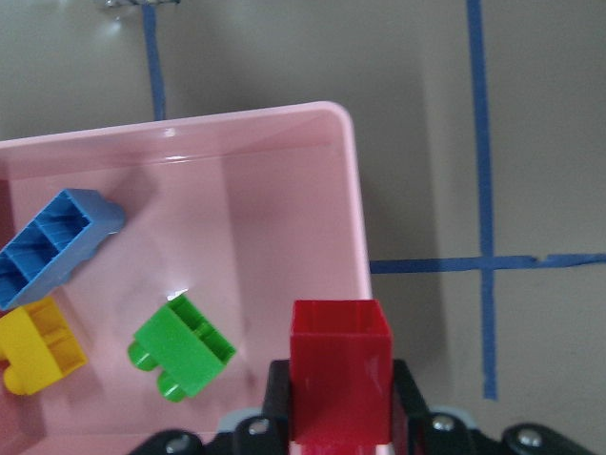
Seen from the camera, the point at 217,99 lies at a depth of 13.2 in.
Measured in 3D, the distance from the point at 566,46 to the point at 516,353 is 8.7 in.
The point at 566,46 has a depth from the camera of 11.9 in.
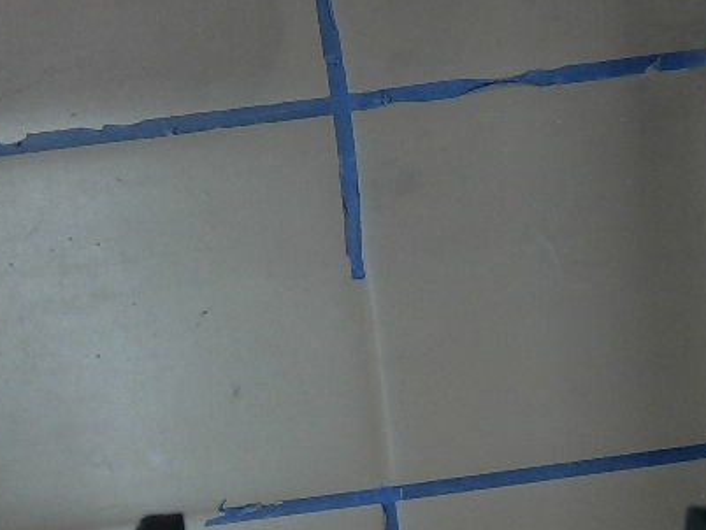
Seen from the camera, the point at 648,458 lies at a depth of 20.0 in.
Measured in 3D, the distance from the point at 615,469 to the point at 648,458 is 0.9 in.
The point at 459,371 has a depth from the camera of 19.4 in.
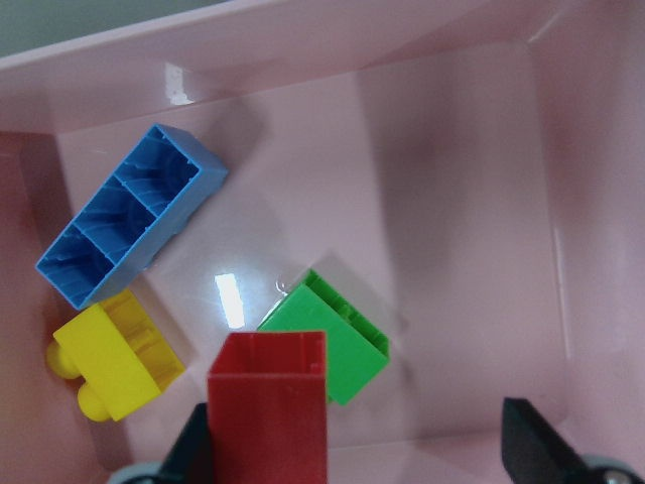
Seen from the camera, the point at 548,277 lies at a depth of 10.6 in.
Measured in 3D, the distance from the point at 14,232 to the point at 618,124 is 12.8 in.
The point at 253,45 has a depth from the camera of 7.3 in.
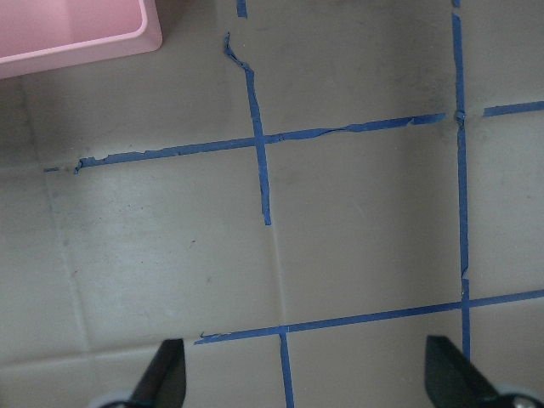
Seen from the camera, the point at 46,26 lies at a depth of 16.6 in.
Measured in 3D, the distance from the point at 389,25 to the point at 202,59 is 8.4 in.
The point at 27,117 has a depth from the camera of 17.4 in.
